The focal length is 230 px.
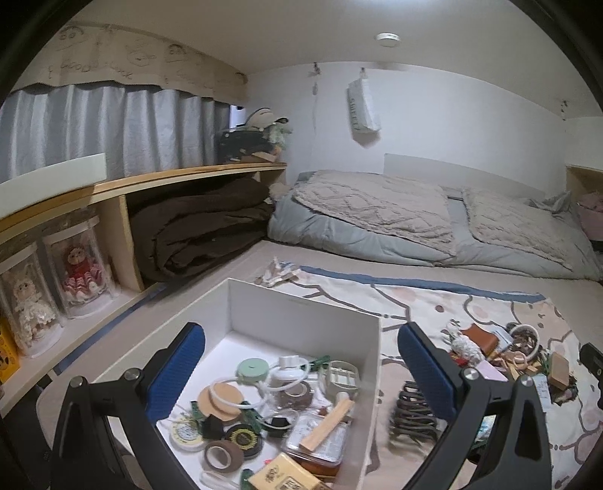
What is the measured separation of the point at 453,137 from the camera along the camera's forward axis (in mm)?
916

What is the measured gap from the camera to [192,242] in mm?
543

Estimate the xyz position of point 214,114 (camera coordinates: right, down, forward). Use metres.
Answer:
(-0.460, -0.789, 1.023)

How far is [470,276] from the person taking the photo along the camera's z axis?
2.246 feet

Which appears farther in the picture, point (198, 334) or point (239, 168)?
point (239, 168)

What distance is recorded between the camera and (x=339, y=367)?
0.342m

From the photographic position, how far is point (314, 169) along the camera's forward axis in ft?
4.065

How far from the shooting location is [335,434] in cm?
22.4

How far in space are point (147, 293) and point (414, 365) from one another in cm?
60.7

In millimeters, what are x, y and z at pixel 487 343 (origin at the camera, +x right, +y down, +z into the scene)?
(362, 162, 312)

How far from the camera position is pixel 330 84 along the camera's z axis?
39.83 inches

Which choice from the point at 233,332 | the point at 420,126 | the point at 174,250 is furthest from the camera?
the point at 420,126

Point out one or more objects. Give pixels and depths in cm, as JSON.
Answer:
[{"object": "wooden block", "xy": [328, 418], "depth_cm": 22.9}, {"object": "white box", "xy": [302, 313], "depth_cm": 35.8}]

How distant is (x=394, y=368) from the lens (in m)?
0.345

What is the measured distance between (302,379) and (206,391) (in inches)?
5.43

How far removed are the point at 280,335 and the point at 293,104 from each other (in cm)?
126.2

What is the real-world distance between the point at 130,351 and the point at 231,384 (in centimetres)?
16.6

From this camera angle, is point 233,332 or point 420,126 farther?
point 420,126
